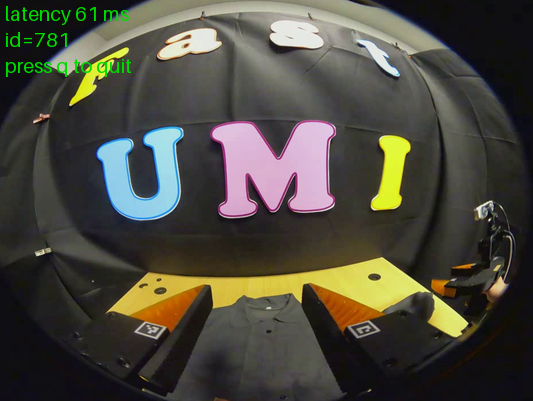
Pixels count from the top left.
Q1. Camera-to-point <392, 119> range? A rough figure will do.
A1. 48 centimetres

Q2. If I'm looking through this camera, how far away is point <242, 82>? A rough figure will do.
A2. 43 centimetres

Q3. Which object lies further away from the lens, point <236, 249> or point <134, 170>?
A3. Point <236, 249>

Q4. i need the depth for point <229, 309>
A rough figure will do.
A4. 45 centimetres

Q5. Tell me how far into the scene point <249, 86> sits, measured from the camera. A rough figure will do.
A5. 44 centimetres

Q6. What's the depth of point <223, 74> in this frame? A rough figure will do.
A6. 42 centimetres

